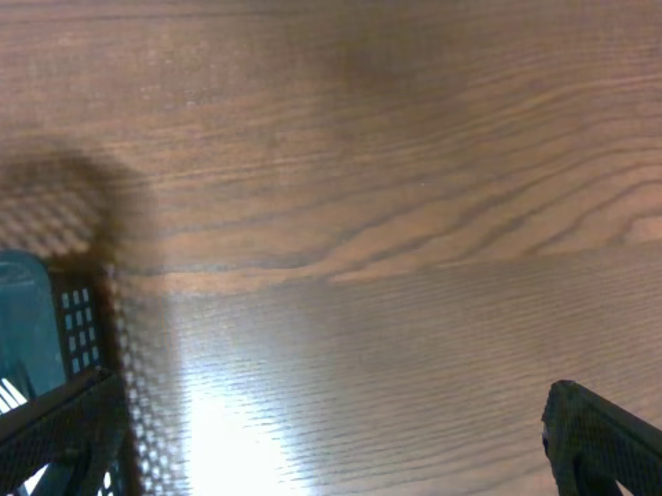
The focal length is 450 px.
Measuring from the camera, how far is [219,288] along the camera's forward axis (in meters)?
0.31

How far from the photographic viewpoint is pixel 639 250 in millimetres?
333

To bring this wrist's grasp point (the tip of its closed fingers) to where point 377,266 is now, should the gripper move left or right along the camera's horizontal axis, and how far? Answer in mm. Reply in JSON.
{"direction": "right", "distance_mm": 33}

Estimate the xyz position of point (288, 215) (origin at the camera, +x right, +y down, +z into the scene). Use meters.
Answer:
(-0.029, -0.023, 0.312)

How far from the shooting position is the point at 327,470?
31.4cm

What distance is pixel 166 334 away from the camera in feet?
1.00

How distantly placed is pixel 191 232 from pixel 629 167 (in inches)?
12.77

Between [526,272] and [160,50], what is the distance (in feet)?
0.99

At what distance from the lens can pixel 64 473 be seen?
7.9 cm

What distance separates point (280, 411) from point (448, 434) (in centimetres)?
12.2

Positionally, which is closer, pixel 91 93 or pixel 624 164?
pixel 91 93

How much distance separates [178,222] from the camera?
12.06 inches

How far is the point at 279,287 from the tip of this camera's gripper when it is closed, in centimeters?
22.0

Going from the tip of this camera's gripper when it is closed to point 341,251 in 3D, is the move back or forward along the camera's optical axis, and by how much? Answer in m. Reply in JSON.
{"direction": "forward", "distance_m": 0.220}

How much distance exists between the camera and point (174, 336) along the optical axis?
0.31 m

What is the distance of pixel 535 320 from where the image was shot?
1.070 feet

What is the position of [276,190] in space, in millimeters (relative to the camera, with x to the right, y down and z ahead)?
(-38, -40, 312)

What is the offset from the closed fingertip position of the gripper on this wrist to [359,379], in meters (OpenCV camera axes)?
(0.020, 0.059, 0.221)

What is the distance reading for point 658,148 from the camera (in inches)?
13.14

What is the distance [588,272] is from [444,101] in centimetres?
16.5

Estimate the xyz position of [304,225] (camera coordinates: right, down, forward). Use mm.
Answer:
(-19, -16, 313)

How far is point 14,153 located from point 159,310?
143 millimetres

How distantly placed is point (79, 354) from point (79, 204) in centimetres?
10.8

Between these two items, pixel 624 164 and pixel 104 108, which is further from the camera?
pixel 624 164
